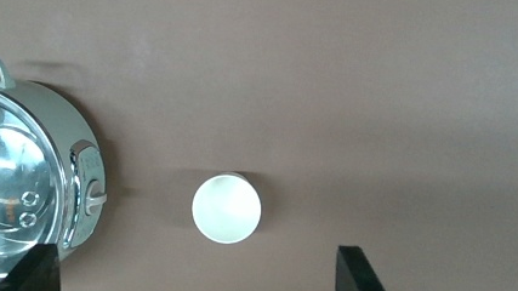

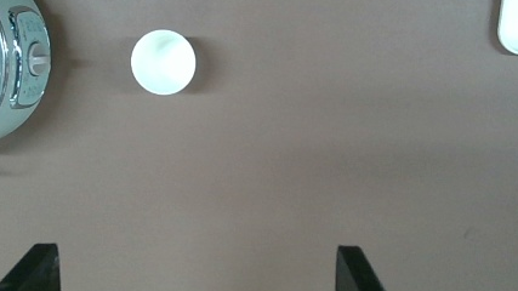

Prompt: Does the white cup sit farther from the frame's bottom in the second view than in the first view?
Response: Yes.

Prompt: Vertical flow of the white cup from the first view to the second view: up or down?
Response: Up.

